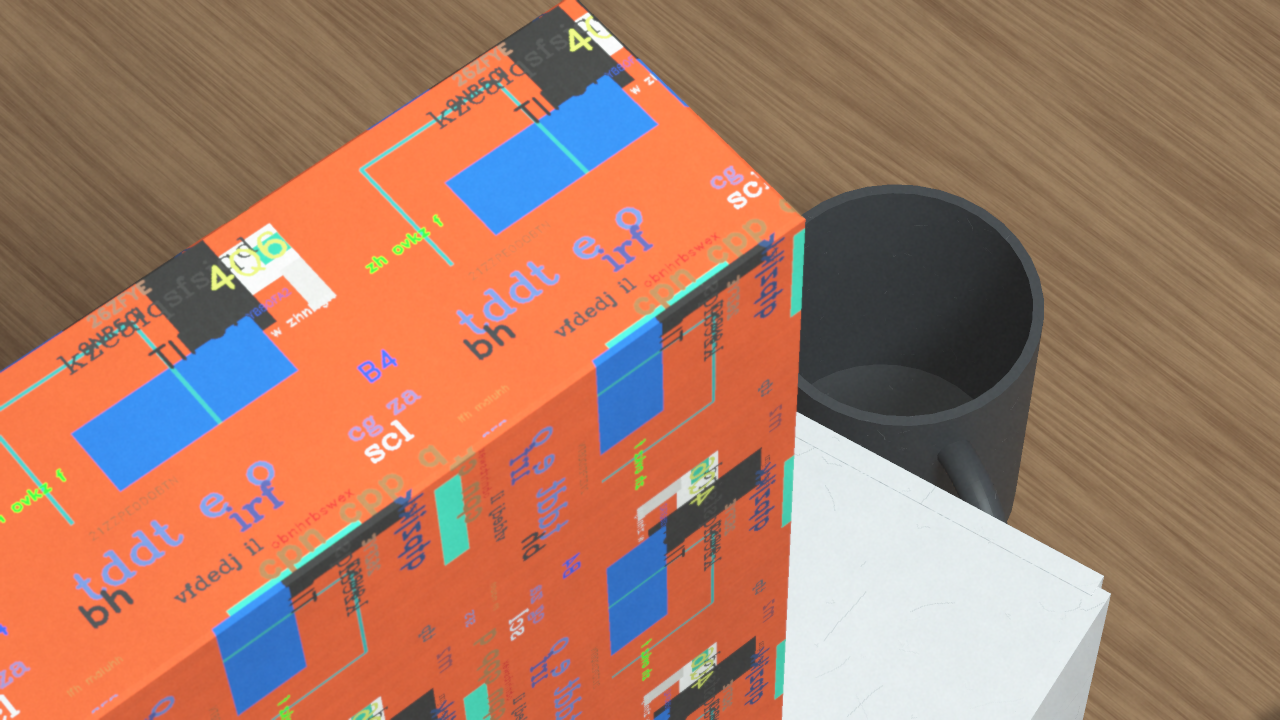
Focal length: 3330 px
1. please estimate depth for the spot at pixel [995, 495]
88.9 centimeters
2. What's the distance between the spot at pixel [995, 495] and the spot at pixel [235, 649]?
46.3 centimeters
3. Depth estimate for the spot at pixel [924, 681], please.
75.8 centimeters
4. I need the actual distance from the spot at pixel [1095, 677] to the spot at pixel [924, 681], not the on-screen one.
20.3 centimeters
